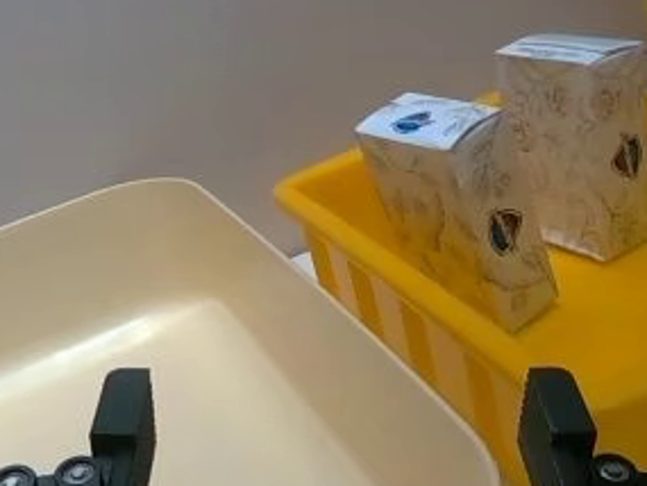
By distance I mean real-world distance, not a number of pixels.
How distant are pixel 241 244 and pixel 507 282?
11.8cm

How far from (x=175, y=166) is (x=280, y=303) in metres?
0.148

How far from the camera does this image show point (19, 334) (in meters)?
0.465

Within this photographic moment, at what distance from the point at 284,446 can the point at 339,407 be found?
41mm

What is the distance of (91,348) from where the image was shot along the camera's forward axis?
18.51 inches

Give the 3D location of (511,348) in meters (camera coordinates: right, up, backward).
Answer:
(0.057, -0.032, -0.271)

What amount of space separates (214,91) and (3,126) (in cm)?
11.1

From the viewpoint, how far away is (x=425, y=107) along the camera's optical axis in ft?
1.229

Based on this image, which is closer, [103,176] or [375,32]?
[103,176]

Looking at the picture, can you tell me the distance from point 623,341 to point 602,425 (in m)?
0.148

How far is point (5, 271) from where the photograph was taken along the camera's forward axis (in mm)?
456

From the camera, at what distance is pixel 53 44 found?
43.9 cm

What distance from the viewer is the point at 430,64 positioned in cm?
53.1

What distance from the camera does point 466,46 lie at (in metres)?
0.537

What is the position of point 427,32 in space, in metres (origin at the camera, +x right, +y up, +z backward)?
(0.061, 0.123, -0.523)

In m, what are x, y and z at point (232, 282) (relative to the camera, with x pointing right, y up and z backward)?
(-0.046, -0.020, -0.450)

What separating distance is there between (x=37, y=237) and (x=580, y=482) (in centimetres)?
35.9

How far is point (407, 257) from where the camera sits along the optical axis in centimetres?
41.0

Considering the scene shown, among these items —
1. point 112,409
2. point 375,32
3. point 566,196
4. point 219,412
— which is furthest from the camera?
point 375,32

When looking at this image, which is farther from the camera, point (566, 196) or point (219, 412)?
point (566, 196)

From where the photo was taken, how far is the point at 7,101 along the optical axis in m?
0.440

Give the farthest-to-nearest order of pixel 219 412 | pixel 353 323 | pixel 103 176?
pixel 103 176, pixel 219 412, pixel 353 323
